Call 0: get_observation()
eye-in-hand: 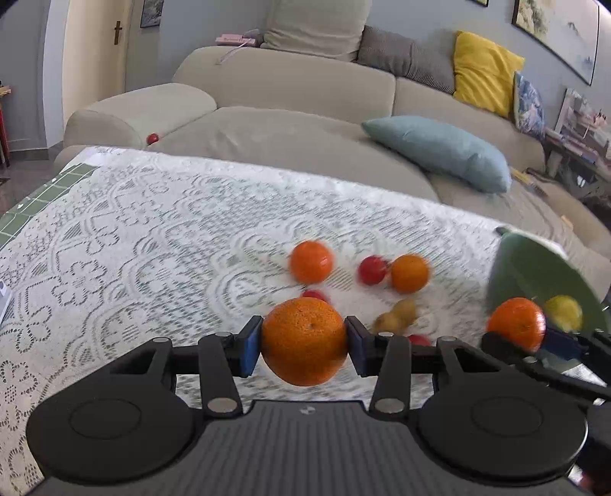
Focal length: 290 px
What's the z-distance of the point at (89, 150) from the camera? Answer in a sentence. Its depth is about 18.7 inches.
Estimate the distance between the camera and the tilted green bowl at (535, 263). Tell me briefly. Roughly 12.2 inches.
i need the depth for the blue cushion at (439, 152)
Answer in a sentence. The blue cushion at (439, 152) sits about 26.5 inches away.
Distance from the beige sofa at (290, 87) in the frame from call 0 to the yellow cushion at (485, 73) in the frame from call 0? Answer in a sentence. I'd say 38.1 inches.
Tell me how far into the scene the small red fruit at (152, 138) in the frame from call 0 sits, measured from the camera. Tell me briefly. About 24.3 inches from the camera.
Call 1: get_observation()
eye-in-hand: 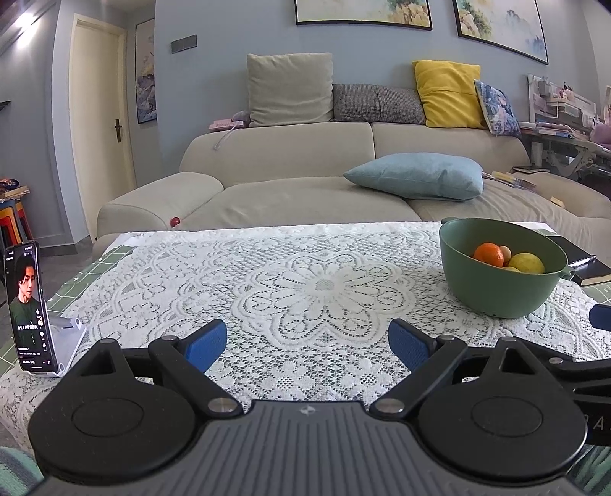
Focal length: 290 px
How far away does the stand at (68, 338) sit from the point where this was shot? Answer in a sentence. I'd estimate 11.1 inches.
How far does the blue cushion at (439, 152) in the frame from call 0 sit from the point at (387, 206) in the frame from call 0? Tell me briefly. About 13.9 inches apart.
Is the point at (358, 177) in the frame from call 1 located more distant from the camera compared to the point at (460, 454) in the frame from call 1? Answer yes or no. yes
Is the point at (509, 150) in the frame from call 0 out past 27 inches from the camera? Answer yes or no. yes
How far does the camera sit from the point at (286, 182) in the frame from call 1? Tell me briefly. 43.2 inches or so.
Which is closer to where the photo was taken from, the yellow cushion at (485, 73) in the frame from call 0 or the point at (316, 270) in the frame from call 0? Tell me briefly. The point at (316, 270) in the frame from call 0.
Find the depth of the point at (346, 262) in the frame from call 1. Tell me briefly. Close to 19.0 inches.
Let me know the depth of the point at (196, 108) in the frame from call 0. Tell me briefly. Estimated at 34.4 inches.
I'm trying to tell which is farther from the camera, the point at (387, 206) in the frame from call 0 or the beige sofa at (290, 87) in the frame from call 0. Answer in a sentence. The beige sofa at (290, 87) in the frame from call 0 is more distant.
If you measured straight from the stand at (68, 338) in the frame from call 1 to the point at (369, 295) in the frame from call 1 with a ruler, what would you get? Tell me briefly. About 17.1 inches.
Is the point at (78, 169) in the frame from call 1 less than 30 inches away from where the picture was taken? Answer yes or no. no
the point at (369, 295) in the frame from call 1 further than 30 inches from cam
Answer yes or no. no
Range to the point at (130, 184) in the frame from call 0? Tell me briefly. About 15.2 inches from the camera.
